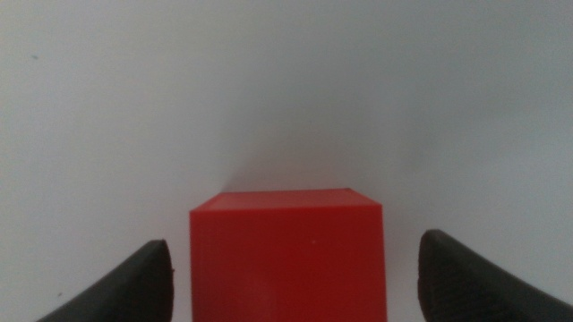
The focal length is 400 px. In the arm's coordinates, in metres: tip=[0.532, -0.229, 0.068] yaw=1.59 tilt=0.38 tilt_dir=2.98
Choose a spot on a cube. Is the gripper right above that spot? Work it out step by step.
Cube: pixel (286, 255)
Going straight down, the gripper lands at: (298, 262)
Offset right in the picture ≈ -0.004 m
Offset up in the picture ≈ 0.003 m
Picture right, in the arm's axes = (cos(yaw), sin(yaw)) = (cos(1.59), sin(1.59)) = (-0.019, 1.000)
Picture up, in the arm's axes = (-sin(yaw), cos(yaw)) = (-1.000, -0.019)
Move = offset right × picture right + offset up × picture up = -0.004 × (-0.019, 1.000) + 0.003 × (-1.000, -0.019) = (-0.003, -0.004) m
New position = tip + move = (0.532, -0.229) + (-0.003, -0.004) = (0.529, -0.233) m
Distance to move = √((-0.003)² + (-0.004)²) = 0.005 m
Lined up (within 0.02 m)? 0.005 < 0.02, so yes
